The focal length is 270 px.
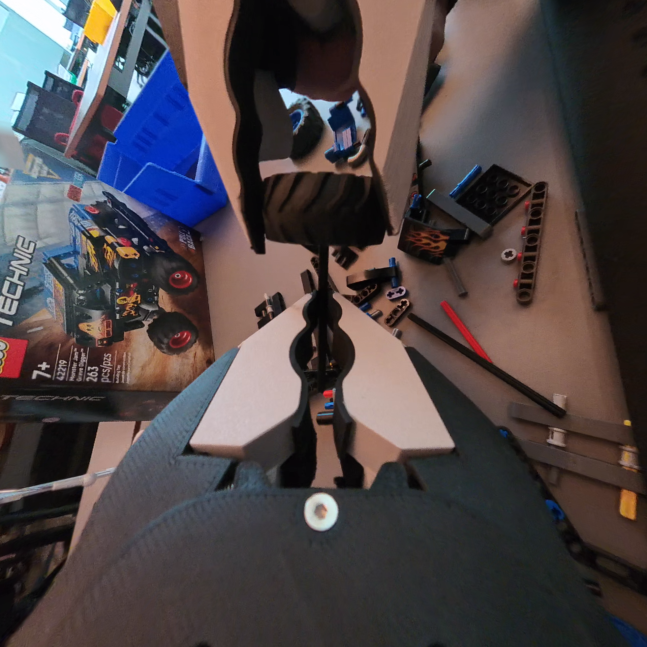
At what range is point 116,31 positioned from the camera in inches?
62.48

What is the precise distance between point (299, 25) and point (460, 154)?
13.4 centimetres

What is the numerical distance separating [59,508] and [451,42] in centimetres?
168.5

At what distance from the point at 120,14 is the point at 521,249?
8.695 ft

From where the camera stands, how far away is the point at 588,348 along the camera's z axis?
0.439 ft

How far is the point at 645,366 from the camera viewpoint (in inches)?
4.33

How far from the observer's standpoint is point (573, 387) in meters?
0.134

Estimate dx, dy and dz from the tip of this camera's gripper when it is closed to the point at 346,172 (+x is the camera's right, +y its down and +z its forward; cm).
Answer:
(2.2, -13.1, 11.1)

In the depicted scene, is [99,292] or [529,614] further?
[99,292]

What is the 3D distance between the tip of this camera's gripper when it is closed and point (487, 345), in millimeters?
101

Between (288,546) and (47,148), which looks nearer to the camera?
(288,546)

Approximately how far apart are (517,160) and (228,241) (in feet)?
1.042

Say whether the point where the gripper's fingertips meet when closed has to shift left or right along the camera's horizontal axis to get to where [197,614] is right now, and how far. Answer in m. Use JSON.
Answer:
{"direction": "left", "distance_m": 0.018}

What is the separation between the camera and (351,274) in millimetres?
231

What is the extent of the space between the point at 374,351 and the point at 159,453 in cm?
6.6

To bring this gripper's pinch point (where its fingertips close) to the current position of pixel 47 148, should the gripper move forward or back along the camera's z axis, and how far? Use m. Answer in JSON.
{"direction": "forward", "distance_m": 2.001}

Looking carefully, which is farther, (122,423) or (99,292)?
(122,423)

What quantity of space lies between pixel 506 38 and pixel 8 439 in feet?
5.278

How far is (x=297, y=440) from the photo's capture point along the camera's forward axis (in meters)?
0.072

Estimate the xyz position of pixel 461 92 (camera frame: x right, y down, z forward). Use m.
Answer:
(0.105, -0.175, 0.206)

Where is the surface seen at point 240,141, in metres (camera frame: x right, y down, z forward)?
(-0.032, -0.071, 0.105)

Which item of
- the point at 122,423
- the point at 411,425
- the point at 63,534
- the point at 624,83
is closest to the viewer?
the point at 411,425

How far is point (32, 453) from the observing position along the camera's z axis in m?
1.019

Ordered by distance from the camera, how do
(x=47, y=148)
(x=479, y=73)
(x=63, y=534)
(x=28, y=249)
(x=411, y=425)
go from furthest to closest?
(x=47, y=148) > (x=63, y=534) > (x=28, y=249) > (x=479, y=73) > (x=411, y=425)

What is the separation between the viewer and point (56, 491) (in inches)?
41.95

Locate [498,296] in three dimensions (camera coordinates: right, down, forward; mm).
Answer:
(105, -16, 162)

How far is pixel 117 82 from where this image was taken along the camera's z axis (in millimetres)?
1621
